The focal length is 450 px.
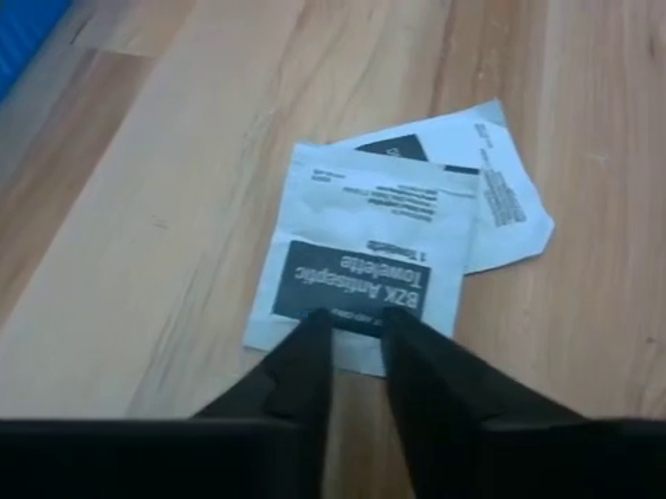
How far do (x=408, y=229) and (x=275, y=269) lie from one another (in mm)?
31

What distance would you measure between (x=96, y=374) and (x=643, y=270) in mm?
124

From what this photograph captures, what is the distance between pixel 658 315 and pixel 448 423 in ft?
0.20

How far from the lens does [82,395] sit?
0.312ft

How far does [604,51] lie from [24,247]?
166 mm

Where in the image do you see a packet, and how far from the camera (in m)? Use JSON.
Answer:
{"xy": [360, 252], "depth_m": 0.097}

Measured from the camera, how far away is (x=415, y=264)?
9.7cm

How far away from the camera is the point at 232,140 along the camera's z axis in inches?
4.74

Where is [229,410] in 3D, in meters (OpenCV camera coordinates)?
(-0.014, 0.022, 0.060)

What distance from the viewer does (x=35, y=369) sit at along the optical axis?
9.7cm

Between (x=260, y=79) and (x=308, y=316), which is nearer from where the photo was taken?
(x=308, y=316)

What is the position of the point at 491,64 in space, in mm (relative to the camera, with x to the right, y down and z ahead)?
(44, -51, 125)

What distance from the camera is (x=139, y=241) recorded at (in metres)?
0.11

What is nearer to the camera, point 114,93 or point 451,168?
point 451,168

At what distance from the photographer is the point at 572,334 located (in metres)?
0.10

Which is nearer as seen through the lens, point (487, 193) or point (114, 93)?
point (487, 193)

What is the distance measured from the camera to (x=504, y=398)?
0.06 metres

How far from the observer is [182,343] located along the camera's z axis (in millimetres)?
97
